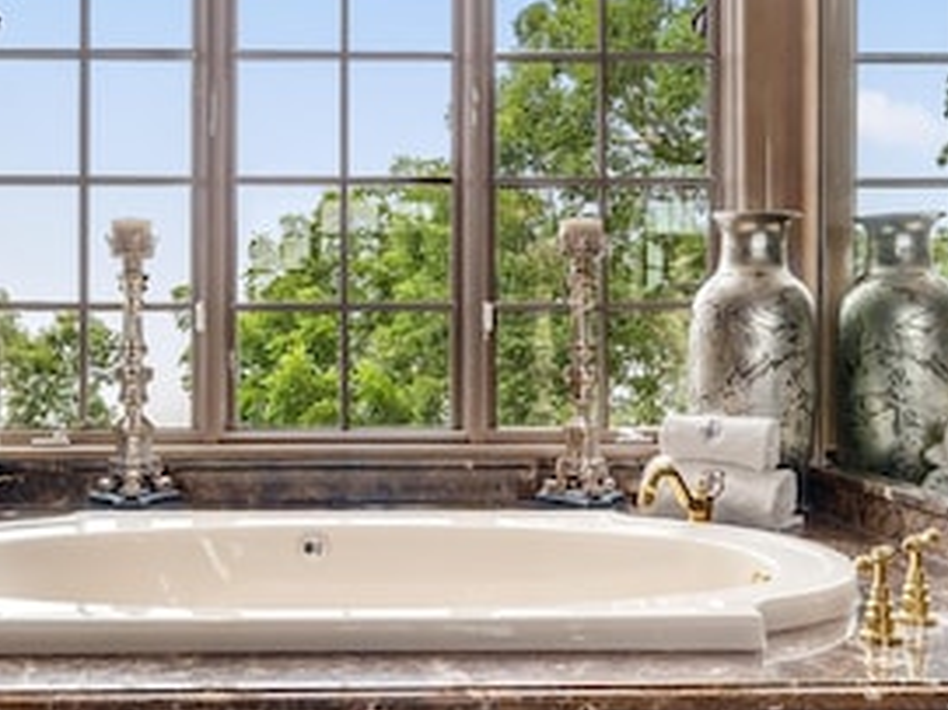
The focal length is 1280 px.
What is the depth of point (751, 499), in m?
2.500
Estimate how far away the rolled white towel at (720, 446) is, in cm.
250.8
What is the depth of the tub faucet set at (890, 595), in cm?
172.6
